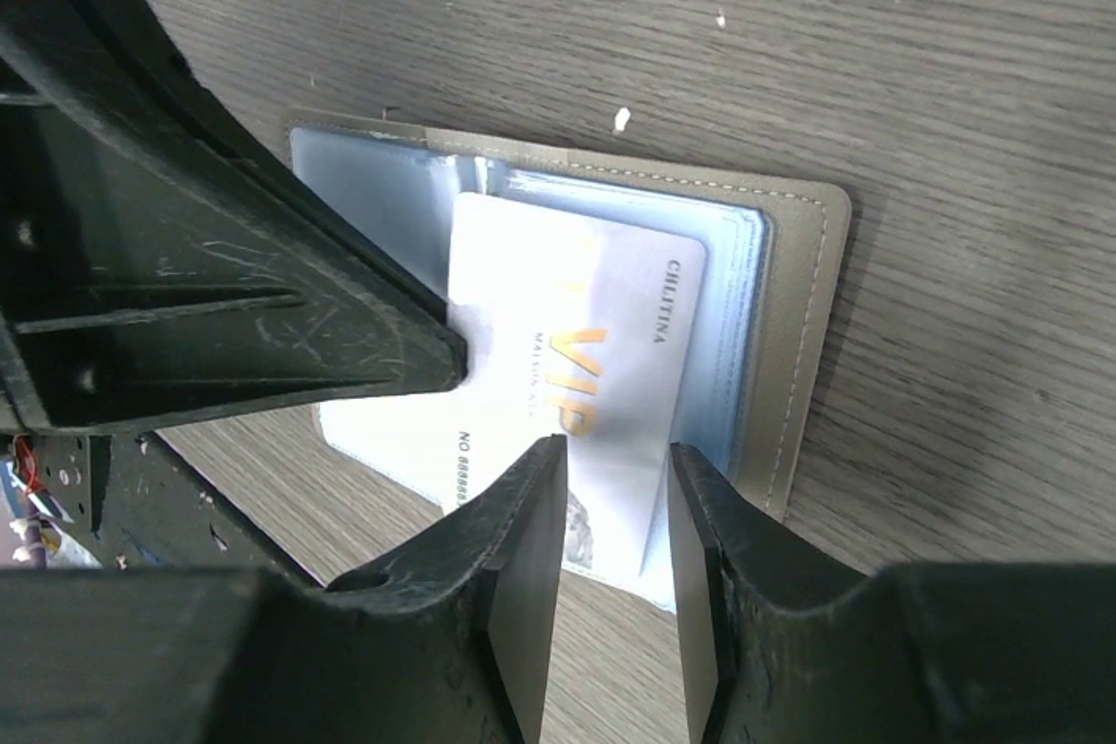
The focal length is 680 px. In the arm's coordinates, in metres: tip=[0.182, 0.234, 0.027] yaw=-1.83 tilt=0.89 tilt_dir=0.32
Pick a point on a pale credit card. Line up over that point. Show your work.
Pale credit card: pixel (572, 284)
Spot straight below the gripper: (626, 451)
Gap right in the image ≈ -0.011 m
Gap up in the image ≈ 0.036 m
Image right, in the arm's axes = (cos(yaw), sin(yaw)) = (cos(-1.83), sin(-1.83)) = (-0.256, -0.967)
Image up, in the arm's axes = (-sin(yaw), cos(yaw)) = (0.967, -0.256)
Move = gap right * image right + gap up * image up = -0.011 * (-0.256, -0.967) + 0.036 * (0.967, -0.256) = (0.038, 0.001) m
Target = tip + move = (0.182, 0.234) + (0.038, 0.001) = (0.220, 0.235) m
Distance to move = sqrt(0.038^2 + 0.001^2) = 0.038 m
Lined up to begin with (within 0.02 m)? 0.038 >= 0.02, so no
